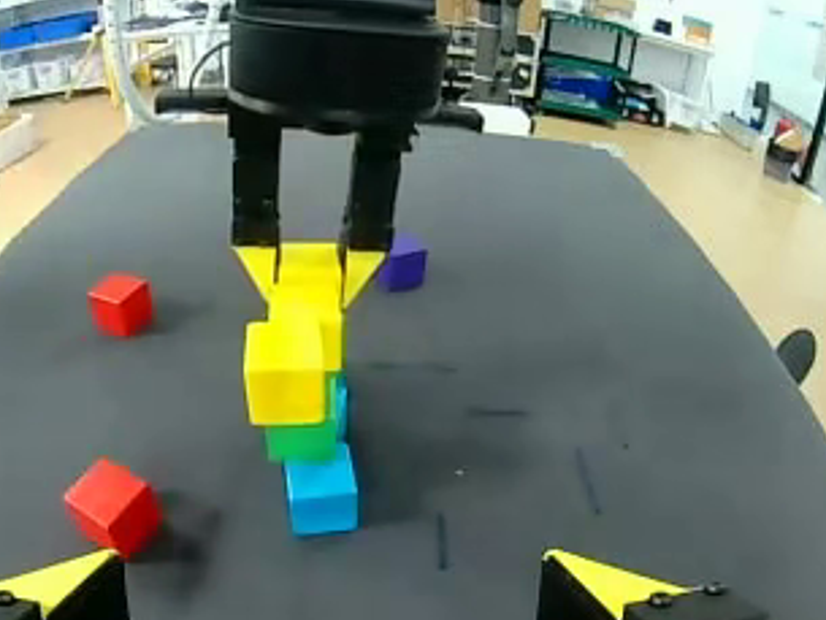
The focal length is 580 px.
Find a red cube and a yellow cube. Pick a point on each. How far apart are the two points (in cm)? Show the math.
Red cube: pixel (109, 502), depth: about 22.9 cm
Yellow cube: pixel (285, 350), depth: about 21.8 cm
Difference across the image: about 10.4 cm
Depth difference = 22.9 - 21.8 = 1.1 cm
Distance = sqrt(difference across the image^2 + depth difference^2) = sqrt(10.4^2 + 1.1^2) = 10.5 cm
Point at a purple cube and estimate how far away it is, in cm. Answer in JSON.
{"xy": [404, 269], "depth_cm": 40.6}
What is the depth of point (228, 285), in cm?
41.3
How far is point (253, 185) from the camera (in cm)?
23.7
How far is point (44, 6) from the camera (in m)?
3.371
